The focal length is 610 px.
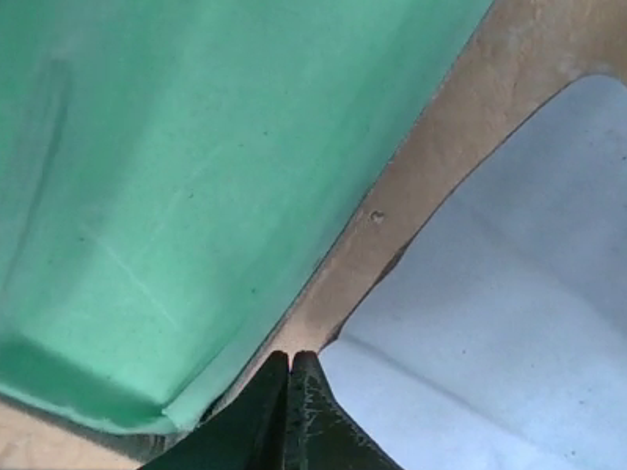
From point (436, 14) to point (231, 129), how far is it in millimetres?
48

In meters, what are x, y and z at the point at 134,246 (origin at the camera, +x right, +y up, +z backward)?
(-0.043, -0.003, -0.148)

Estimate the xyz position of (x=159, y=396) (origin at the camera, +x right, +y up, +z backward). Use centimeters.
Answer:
(-4.3, -4.6, -17.1)

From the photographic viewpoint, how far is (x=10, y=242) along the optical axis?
0.15 m

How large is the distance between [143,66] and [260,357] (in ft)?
0.27

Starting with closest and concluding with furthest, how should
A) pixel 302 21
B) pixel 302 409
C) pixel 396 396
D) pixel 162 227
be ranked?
1. pixel 302 409
2. pixel 302 21
3. pixel 162 227
4. pixel 396 396

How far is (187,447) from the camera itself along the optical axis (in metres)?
0.09

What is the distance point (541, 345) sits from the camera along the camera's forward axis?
16.5cm

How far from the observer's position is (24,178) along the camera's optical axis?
0.457ft

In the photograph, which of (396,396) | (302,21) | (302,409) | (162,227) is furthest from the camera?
(396,396)

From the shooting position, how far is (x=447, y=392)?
0.566 ft

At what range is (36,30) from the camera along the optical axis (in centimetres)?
12.4

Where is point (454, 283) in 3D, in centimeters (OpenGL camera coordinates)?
(3.6, -1.3, -15.6)

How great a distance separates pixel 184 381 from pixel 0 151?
75 millimetres

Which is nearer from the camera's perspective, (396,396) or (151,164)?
(151,164)

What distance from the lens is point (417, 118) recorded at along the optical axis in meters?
0.14

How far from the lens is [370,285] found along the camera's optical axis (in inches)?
6.13

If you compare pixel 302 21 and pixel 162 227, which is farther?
pixel 162 227

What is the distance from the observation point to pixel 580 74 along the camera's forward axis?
0.13m

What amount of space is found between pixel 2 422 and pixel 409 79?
0.15 meters

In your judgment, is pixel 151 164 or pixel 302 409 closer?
pixel 302 409

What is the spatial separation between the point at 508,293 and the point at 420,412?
0.05 meters

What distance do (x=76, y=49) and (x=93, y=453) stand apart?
121 mm
